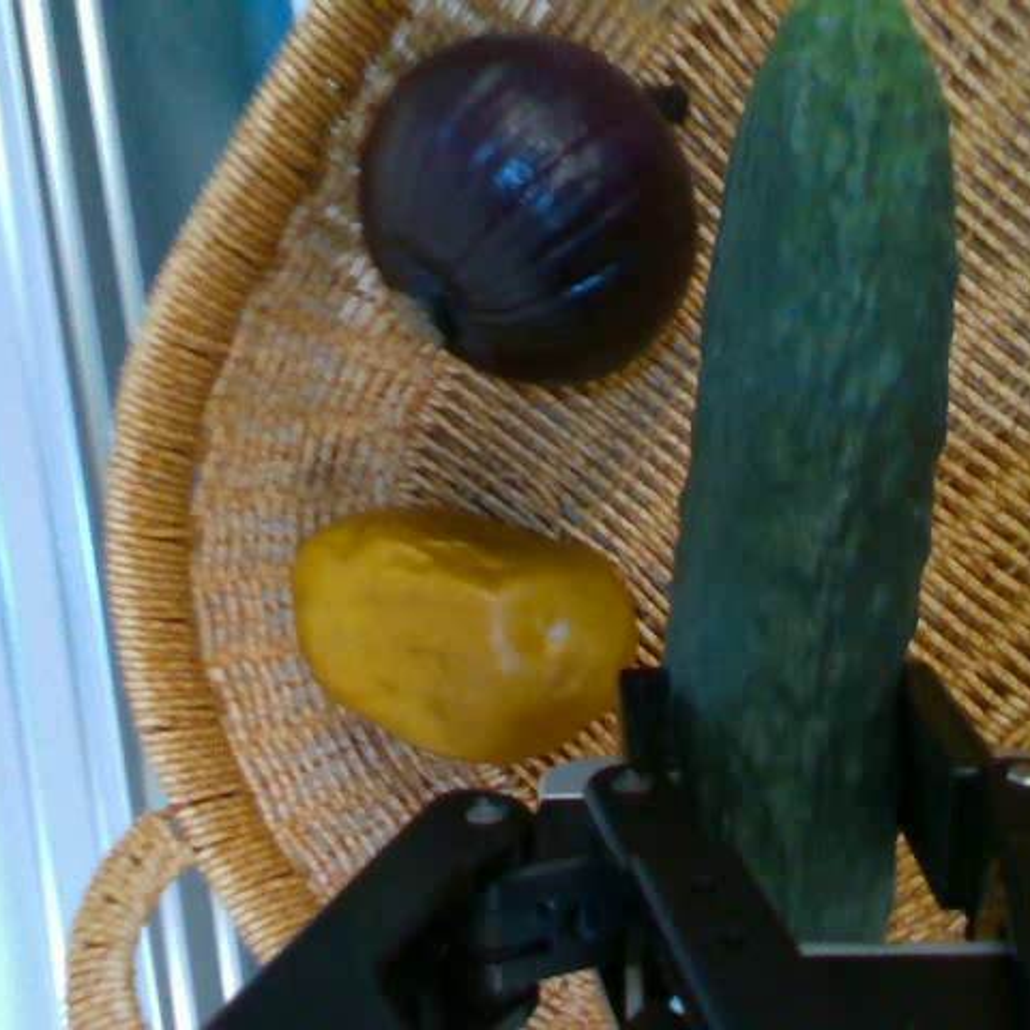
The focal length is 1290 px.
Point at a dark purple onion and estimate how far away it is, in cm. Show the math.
Position in the image: (528, 192)
Endpoints: (361, 208), (692, 208)
Size in the image = 692 - 361 = 331 px
Actual size: about 7.3 cm
Depth = focal length * actual size / size in the image = 1290 * 7.3 / 331 = 28.5 cm
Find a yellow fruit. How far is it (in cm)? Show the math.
Position in the image: (477, 634)
Endpoints: (425, 747), (489, 522)
Size in the image = sqrt((489 - 425)^2 + (747 - 522)^2) = 234 px
Actual size: about 5.9 cm
Depth = focal length * actual size / size in the image = 1290 * 5.9 / 234 = 32.5 cm
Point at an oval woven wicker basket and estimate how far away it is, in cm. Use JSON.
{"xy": [286, 406], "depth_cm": 35.5}
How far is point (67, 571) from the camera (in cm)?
46.9
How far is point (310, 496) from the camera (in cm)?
36.9
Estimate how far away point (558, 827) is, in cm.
14.1
